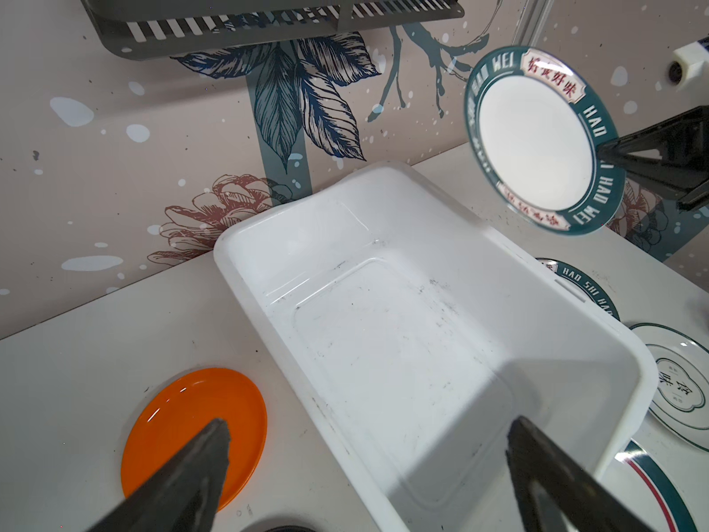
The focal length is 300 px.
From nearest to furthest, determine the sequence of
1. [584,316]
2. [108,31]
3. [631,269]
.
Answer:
[108,31] → [584,316] → [631,269]

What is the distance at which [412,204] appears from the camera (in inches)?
18.92

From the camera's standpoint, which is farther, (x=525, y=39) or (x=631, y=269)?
(x=525, y=39)

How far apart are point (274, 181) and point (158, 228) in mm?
198

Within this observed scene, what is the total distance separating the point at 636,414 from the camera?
0.27m

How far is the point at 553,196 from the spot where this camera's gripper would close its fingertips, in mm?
314

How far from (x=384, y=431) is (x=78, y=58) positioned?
520 mm

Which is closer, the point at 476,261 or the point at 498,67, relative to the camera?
the point at 498,67

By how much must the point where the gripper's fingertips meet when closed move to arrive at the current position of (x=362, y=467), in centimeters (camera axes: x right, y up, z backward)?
(0.3, -9.6, -13.9)

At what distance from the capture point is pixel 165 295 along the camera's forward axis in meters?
0.48

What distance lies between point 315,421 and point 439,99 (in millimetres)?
684

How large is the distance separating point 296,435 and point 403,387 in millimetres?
149

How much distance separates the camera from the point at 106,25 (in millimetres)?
221

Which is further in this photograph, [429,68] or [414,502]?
[429,68]

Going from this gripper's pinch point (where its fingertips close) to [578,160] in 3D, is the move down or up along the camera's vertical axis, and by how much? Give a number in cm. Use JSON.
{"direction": "up", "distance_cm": 15.0}

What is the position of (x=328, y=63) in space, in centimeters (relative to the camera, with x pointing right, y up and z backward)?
(-4.2, 30.8, -48.3)

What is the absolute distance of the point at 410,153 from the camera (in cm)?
73.5

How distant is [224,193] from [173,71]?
0.581 ft

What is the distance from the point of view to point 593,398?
0.33 metres

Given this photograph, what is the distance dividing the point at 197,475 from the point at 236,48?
1.533 ft

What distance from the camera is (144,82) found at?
365 millimetres

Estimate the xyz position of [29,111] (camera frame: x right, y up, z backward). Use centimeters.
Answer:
(-34.1, 15.3, -32.6)

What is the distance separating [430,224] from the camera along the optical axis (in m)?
0.47

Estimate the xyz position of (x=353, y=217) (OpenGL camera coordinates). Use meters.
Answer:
(-0.001, 0.076, -0.501)

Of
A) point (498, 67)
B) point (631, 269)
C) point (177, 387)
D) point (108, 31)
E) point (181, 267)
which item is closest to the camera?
point (108, 31)

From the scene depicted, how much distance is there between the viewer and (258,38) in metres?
0.27

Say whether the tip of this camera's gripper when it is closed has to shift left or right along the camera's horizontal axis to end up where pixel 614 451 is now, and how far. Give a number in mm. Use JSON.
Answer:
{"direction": "right", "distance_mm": 220}
